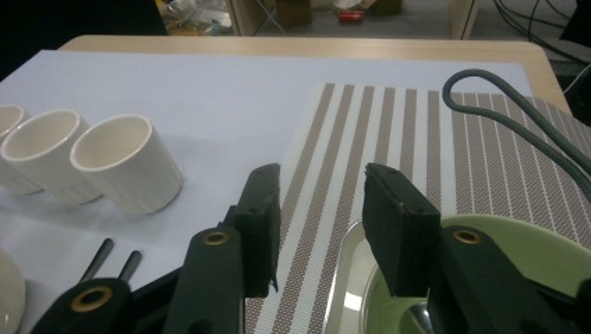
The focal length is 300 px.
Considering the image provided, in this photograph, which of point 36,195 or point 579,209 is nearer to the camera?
point 579,209

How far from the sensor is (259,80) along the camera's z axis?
0.379 m

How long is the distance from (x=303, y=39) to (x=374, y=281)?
40.7 centimetres

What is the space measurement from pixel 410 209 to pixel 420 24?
6.604 feet

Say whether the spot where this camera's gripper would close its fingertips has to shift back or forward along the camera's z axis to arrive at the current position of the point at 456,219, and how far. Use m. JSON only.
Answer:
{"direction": "forward", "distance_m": 0.043}

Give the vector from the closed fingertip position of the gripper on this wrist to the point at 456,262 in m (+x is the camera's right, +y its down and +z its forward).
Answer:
(0.023, 0.012, -0.053)

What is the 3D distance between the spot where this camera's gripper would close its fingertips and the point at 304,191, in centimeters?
15.1

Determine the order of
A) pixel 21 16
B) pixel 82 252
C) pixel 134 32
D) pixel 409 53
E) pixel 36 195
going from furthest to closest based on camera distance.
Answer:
pixel 134 32 > pixel 21 16 > pixel 409 53 > pixel 36 195 > pixel 82 252

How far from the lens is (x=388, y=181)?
0.088 metres

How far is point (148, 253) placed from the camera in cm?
24.3

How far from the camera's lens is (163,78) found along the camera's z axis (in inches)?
16.26

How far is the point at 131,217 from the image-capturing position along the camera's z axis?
0.267 metres

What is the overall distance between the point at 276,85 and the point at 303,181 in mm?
152

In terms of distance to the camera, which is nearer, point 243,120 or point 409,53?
point 243,120

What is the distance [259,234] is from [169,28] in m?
2.320

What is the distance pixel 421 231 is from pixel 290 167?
0.214m

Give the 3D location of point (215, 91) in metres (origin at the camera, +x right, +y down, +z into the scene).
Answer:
(-0.100, -0.096, 0.377)

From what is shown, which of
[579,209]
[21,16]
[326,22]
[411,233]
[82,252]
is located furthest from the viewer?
[326,22]

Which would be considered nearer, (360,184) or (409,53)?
(360,184)

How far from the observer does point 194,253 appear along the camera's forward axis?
0.206 ft

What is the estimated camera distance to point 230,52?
0.464 meters

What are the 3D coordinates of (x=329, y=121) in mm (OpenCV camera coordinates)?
(36, -48, 315)

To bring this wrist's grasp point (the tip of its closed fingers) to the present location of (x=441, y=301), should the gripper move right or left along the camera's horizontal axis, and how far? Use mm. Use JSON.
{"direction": "right", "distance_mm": 24}

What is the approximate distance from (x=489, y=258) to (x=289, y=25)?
2056mm

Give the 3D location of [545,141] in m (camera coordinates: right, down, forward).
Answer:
(0.220, -0.023, 0.264)

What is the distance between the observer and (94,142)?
24.8 centimetres

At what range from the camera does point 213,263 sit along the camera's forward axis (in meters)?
0.060
